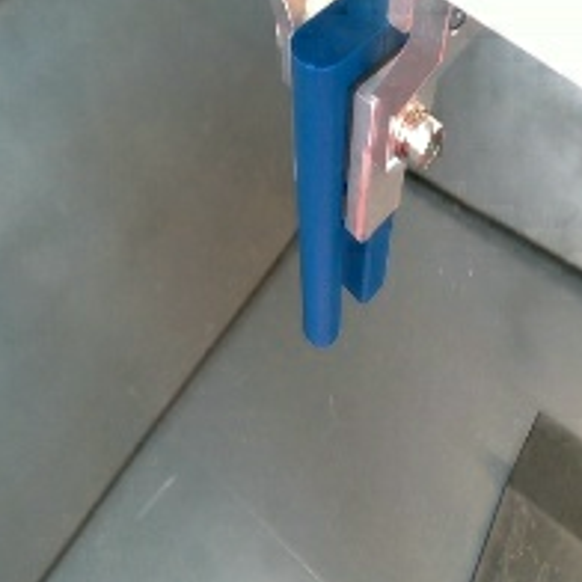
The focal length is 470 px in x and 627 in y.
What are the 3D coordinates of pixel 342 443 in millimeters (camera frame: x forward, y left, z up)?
(313, -35, -77)

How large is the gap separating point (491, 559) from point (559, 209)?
0.675 feet

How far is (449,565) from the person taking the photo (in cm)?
27.5

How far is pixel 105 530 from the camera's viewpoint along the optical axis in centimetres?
30.3

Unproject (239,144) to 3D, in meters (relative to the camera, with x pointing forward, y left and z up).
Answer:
(0.357, 0.039, 0.084)

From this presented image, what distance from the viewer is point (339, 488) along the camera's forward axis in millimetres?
301

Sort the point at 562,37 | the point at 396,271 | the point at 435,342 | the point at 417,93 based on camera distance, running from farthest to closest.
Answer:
the point at 396,271, the point at 435,342, the point at 417,93, the point at 562,37

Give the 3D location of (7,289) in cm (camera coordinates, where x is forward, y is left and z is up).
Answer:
(27.7, 16.4, 0.1)

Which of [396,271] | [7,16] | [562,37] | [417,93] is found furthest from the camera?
[396,271]

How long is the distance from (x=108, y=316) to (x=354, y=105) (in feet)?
0.777

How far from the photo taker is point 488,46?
1.200 ft

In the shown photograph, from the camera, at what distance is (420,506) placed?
0.291m

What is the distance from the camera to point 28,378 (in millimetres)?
282

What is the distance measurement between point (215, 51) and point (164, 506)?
0.796 ft

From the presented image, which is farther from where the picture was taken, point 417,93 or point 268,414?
point 268,414

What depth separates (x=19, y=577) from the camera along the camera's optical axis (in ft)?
0.918

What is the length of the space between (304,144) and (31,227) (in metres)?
0.221

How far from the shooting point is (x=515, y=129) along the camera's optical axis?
36.0 cm

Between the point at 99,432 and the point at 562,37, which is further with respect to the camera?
the point at 99,432

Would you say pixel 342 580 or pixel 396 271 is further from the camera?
pixel 396 271

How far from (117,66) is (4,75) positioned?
2.53 inches

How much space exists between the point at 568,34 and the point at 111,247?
28.9cm

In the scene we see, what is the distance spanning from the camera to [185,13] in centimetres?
33.3
